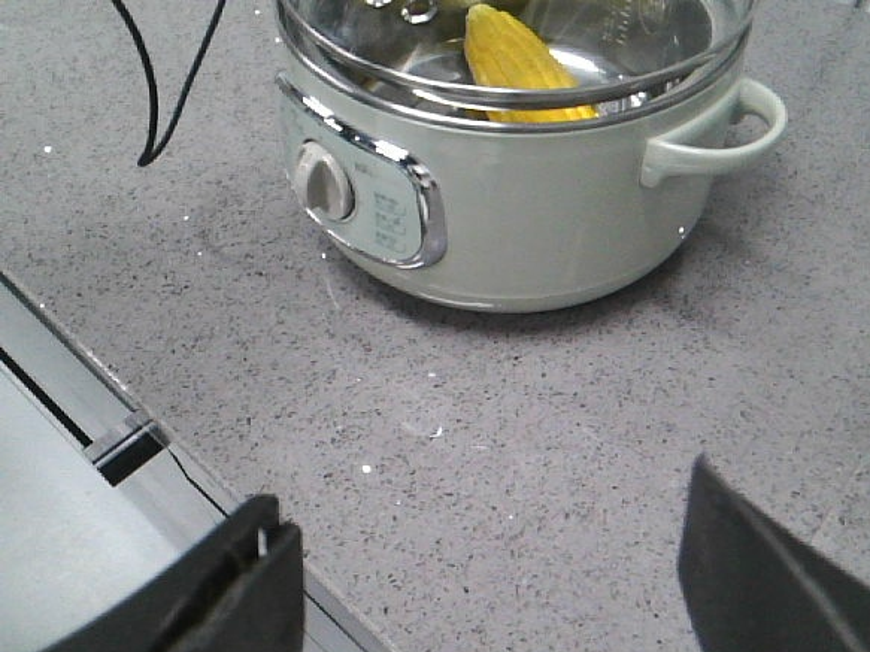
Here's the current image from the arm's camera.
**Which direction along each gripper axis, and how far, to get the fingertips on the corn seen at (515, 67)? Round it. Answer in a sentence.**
The gripper should go 2 centimeters to the right, 7 centimeters up and 33 centimeters forward.

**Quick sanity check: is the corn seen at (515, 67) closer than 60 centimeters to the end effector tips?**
yes

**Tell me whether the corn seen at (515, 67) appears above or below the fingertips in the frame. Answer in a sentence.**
In the frame, the corn seen at (515, 67) is above the fingertips.

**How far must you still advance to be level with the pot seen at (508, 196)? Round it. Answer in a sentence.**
Along where the gripper points, the separation between its tips and the pot seen at (508, 196) is 23 centimeters.

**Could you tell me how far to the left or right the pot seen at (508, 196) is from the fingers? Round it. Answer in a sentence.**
The side offset from the fingertips to the pot seen at (508, 196) works out to 1 centimeter to the right.

